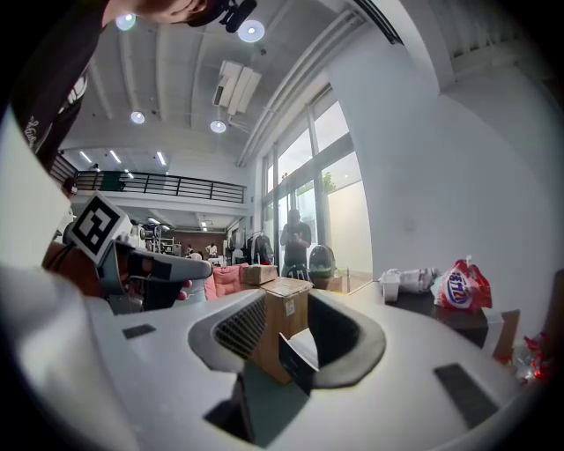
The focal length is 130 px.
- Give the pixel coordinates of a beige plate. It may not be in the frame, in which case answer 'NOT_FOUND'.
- NOT_FOUND
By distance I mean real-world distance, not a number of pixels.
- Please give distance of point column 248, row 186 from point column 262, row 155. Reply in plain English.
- Somewhere around 1.30 m.
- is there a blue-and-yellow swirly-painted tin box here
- no
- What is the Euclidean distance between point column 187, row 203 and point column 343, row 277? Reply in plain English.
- Straight line: 4.67 m.
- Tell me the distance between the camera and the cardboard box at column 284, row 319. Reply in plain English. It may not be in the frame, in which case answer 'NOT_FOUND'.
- It's about 0.73 m away.
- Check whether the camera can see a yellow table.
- no
